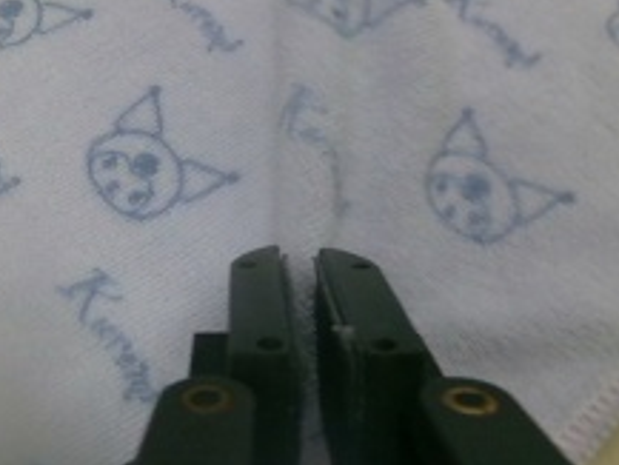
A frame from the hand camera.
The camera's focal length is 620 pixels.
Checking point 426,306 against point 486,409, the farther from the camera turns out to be point 426,306.
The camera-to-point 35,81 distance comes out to 14.7 cm.
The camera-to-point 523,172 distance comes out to 13.2 cm.
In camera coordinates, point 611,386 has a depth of 10.2 cm.
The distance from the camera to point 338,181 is 13.1 cm.
